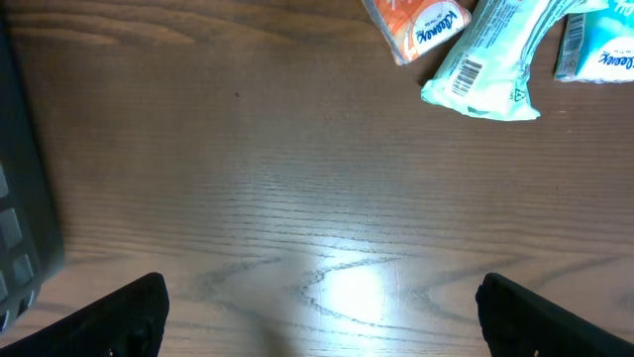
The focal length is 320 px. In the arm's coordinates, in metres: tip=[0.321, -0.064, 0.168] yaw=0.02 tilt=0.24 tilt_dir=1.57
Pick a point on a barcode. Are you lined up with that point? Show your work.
Barcode: at (470, 67)
Spot straight below the gripper: (317, 173)
Offset right in the picture ≈ 0.103 m
Offset up in the picture ≈ 0.082 m
Picture right, in the arm's axes = (cos(yaw), sin(yaw)) = (cos(0.02), sin(0.02)) = (1.000, 0.020)
Picture up, in the arm's axes = (-sin(yaw), cos(yaw)) = (-0.020, 1.000)
Move = offset right · picture right + offset up · picture up = 0.103 · (1.000, 0.020) + 0.082 · (-0.020, 1.000) = (0.101, 0.084) m
Target = tip + move = (0.321, -0.064) + (0.101, 0.084) = (0.422, 0.020) m
Length of the move = √(0.101² + 0.084²) = 0.131 m
Lined up (within 0.02 m)? 0.131 ≥ 0.02, so no
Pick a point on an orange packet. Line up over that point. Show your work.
Orange packet: at (417, 23)
Spot straight below the gripper: (317, 173)
Offset right in the picture ≈ 0.064 m
Offset up in the picture ≈ 0.109 m
Picture right, in the arm's axes = (cos(yaw), sin(yaw)) = (cos(0.02), sin(0.02)) = (1.000, 0.020)
Picture up, in the arm's axes = (-sin(yaw), cos(yaw)) = (-0.020, 1.000)
Move = offset right · picture right + offset up · picture up = 0.064 · (1.000, 0.020) + 0.109 · (-0.020, 1.000) = (0.062, 0.110) m
Target = tip + move = (0.321, -0.064) + (0.062, 0.110) = (0.383, 0.046) m
Length of the move = √(0.062² + 0.110²) = 0.126 m
Lined up before the move (within 0.02 m)? 0.126 ≥ 0.02, so no
